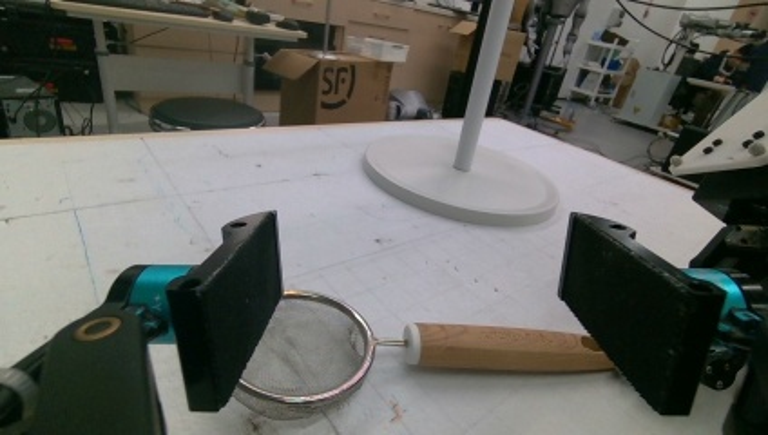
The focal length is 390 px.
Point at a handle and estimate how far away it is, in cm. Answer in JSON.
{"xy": [450, 347], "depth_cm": 18.7}
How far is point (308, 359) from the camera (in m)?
0.189
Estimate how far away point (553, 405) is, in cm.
19.0
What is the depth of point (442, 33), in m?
3.154
